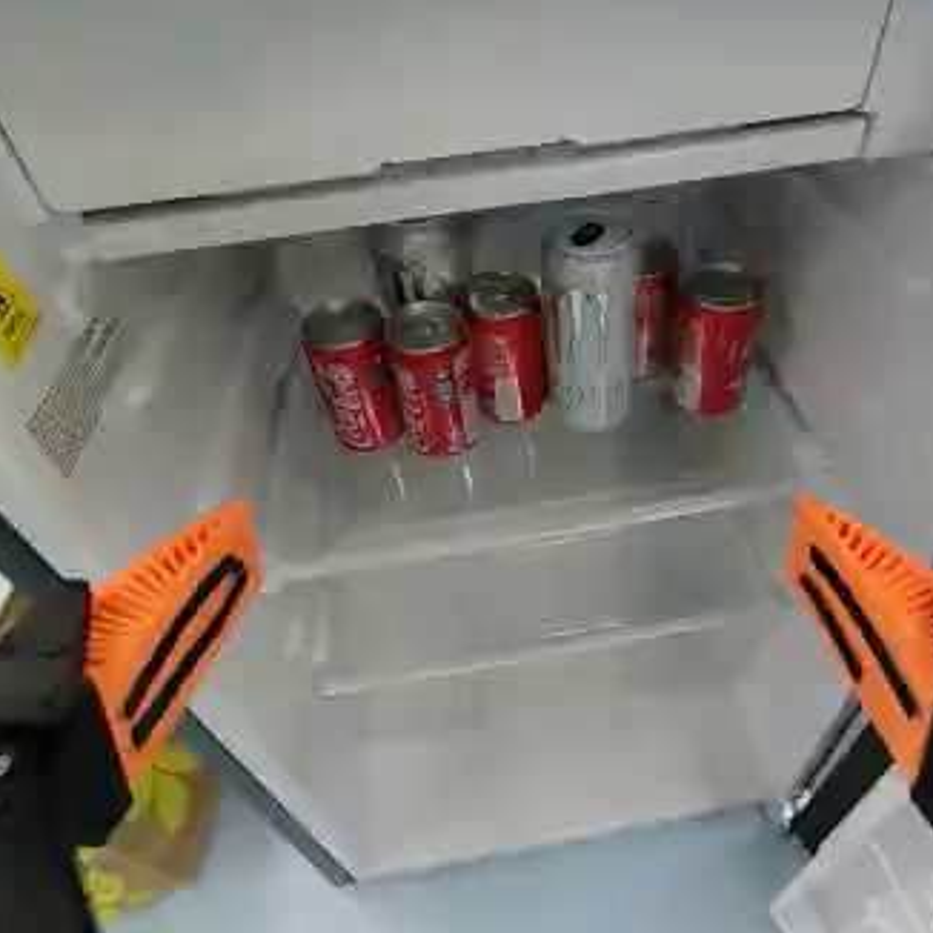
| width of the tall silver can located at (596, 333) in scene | 5.5 cm |
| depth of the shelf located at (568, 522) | 46.0 cm |
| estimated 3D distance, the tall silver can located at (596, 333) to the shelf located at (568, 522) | 12.9 cm |
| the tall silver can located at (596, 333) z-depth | 43.7 cm |
